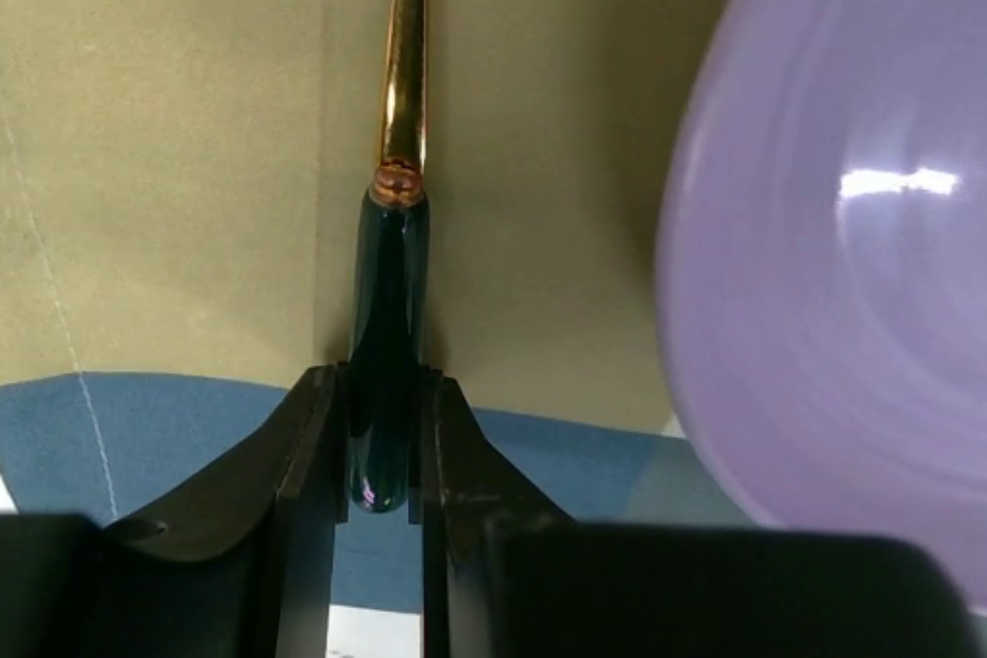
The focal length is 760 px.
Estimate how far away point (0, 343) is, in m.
0.151
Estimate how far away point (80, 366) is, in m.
0.159
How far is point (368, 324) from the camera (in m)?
0.129
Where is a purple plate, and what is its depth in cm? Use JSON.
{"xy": [844, 244], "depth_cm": 11.6}
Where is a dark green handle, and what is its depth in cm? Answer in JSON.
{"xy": [393, 240], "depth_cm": 11.9}
